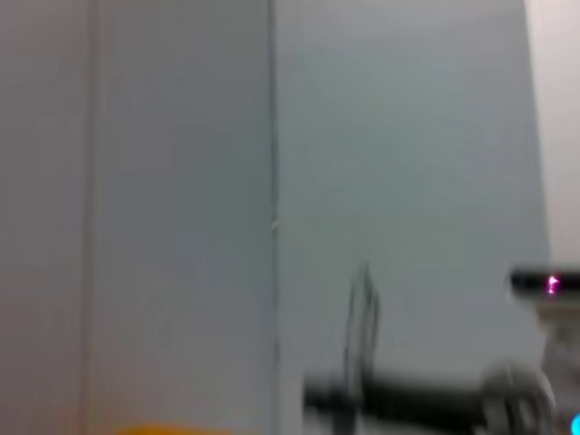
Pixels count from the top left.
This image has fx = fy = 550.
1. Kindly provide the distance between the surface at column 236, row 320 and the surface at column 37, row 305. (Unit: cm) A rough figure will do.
33 cm
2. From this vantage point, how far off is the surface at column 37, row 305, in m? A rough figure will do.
0.48 m
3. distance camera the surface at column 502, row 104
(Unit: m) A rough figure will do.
0.77 m
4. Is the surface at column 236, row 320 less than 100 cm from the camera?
yep
